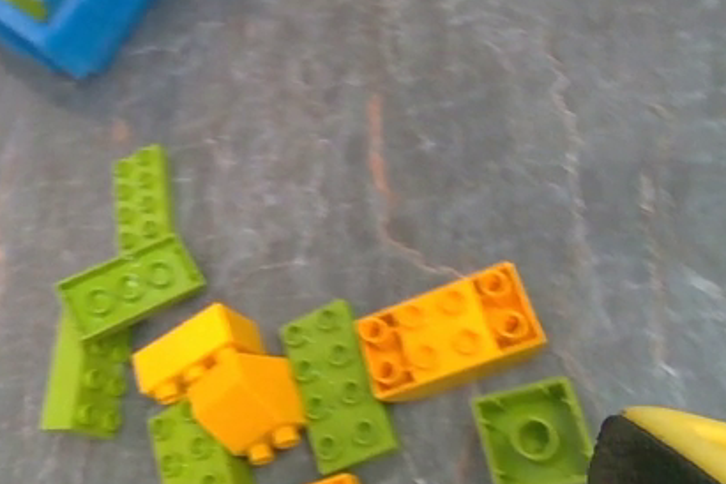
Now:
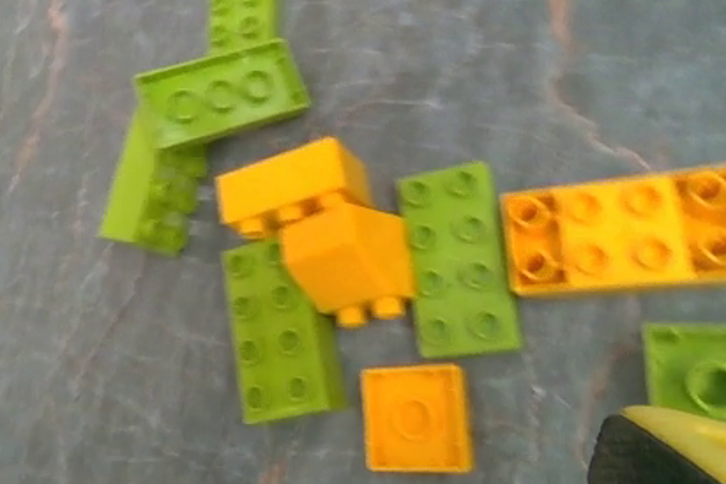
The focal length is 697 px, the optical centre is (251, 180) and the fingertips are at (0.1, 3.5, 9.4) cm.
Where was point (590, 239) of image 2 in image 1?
[421, 341]
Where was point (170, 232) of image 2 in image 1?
[103, 414]
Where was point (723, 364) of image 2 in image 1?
[533, 417]
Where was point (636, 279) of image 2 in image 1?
[461, 365]
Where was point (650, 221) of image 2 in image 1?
[460, 317]
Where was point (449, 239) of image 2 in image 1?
[323, 367]
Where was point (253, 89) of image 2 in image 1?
[156, 277]
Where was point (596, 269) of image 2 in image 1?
[430, 364]
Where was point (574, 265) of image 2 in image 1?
[415, 365]
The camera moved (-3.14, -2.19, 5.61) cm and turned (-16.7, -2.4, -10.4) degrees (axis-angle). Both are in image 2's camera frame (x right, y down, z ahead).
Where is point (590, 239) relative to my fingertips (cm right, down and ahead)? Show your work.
In image 1: (421, 341)
Lens distortion: small
Without the rotation = (421, 341) rotated by (16.7, 2.4, 10.4) degrees = (434, 167)
Disparity in x = 434 − 590 = -156 px
Pixels from centre = 434 − 251 = 183 px
Depth = (focal length × move right − pixels from centre × move ahead) ÷ disparity = (697 × (-3.14) − 183 × 5.61) ÷ (-156) = (-2188.58 − 1026.63) ÷ (-156) = -3215.21 ÷ (-156) = 20.6 cm
Right of the camera = (x − centre x) × depth ÷ focal length = (590 − 251) × 20.6 ÷ 697 = 10.0 cm
Down from the camera = (y − centre y) × depth ÷ focal length = (239 − 180) × 20.6 ÷ 697 = 1.7 cm
From the fingertips = (right, down, depth) − fingertips = (10.0, 1.7, 20.6) − (0.1, 3.5, 9.4) = (9.9, -1.8, 11.2) cm
Between the fingers? no
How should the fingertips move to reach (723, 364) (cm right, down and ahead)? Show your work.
In image 1: (533, 417)
Lens distortion: small
Without the rotation = (533, 417) rotated by (16.7, 2.4, 10.4) degrees = (521, 255)
Disparity in x = 521 − 723 = -202 px
Pixels from centre = 521 − 251 = 270 px
Depth = (focal length × move right − pixels from centre × move ahead) ÷ disparity = (697 × (-3.14) − 270 × 5.61) ÷ (-202) = (-2188.58 − 1514.7) ÷ (-202) = -3703.28 ÷ (-202) = 18.3 cm
Right of the camera ≈ 12.6 cm
Down from the camera ≈ 4.9 cm
From the fingertips = (right, down, depth) − fingertips = (12.6, 4.9, 18.3) − (0.1, 3.5, 9.4) = (12.5, 1.4, 8.9) cm
Between the fingers? no
